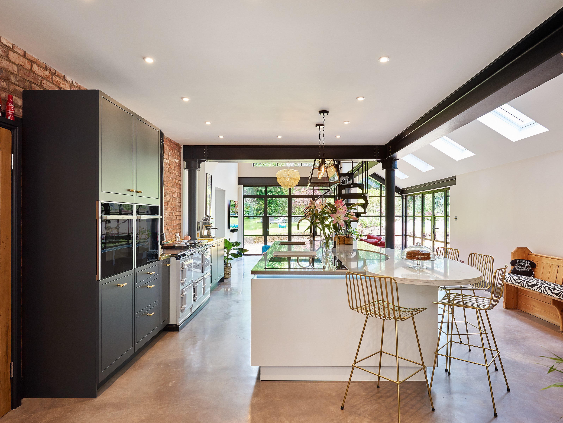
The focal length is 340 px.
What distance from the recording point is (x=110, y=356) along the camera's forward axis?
279cm

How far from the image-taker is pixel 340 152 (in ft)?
19.7

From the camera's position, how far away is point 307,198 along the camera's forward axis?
1150 cm

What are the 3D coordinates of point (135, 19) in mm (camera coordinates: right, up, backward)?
(-975, 1282, -2314)

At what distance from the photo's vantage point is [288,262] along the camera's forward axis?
308 centimetres

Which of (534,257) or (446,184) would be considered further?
(446,184)

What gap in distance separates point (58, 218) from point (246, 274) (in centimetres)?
511

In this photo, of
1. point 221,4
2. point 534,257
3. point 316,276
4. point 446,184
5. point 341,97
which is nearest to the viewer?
point 221,4

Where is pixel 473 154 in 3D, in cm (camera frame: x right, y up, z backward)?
(330, 97, -568)

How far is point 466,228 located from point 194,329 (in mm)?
5297

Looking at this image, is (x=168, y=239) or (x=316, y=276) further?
(x=168, y=239)

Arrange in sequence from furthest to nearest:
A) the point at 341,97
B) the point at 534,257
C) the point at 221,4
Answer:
the point at 534,257 → the point at 341,97 → the point at 221,4

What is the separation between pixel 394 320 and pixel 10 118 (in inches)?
126

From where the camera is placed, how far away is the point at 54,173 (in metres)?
2.60

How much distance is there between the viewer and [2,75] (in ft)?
8.25

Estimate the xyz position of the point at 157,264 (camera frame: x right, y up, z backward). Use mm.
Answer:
(-1316, -566, -3662)

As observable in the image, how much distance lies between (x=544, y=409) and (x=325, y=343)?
160 cm

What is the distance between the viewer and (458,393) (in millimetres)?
2575

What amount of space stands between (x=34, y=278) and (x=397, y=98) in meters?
3.70

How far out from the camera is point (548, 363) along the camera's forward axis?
3.06 metres

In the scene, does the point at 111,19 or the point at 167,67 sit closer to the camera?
the point at 111,19

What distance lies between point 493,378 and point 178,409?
100 inches

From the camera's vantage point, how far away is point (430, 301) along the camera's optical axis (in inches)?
109
